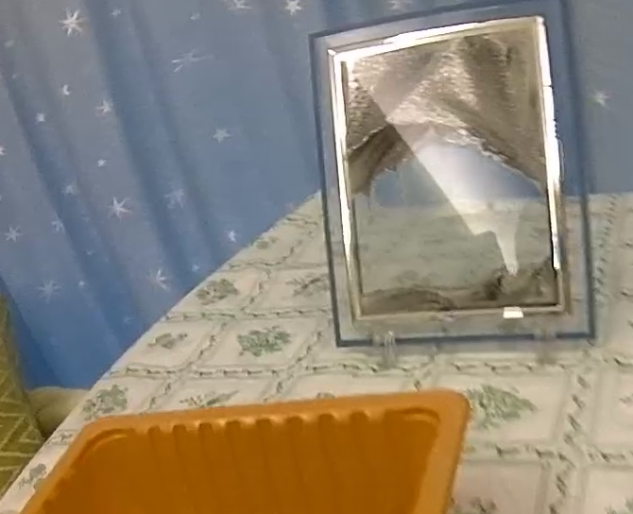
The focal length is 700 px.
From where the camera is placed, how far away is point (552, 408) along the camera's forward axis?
36.4 cm

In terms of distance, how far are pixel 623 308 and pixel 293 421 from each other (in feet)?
0.818

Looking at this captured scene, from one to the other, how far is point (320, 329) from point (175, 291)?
19.24 inches

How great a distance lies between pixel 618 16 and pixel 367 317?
0.377m

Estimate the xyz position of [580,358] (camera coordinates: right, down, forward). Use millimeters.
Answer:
(157, 58, 400)

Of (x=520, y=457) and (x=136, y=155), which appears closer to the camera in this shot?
(x=520, y=457)

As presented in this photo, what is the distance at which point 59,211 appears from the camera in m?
1.077

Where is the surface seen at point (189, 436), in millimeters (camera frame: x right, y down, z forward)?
(-65, 88, 344)

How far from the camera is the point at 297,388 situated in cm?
46.2

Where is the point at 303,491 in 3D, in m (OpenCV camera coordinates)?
(-0.007, 0.112, 0.327)

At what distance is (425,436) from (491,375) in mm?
127

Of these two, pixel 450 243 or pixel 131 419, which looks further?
pixel 450 243

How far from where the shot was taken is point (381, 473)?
0.310 metres

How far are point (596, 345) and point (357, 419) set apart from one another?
0.599 feet

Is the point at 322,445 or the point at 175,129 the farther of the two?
the point at 175,129

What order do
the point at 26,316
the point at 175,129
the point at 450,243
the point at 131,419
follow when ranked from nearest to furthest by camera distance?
the point at 131,419 < the point at 450,243 < the point at 175,129 < the point at 26,316

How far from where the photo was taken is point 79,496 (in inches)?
13.35

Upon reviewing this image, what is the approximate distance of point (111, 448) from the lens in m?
0.361

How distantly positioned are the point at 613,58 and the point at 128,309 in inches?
31.48

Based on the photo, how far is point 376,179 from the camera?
46.2 centimetres

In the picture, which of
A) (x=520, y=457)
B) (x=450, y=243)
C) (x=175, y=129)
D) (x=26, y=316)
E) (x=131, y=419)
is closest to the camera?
(x=520, y=457)

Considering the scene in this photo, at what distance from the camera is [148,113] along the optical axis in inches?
35.18

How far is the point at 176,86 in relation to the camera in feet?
2.812
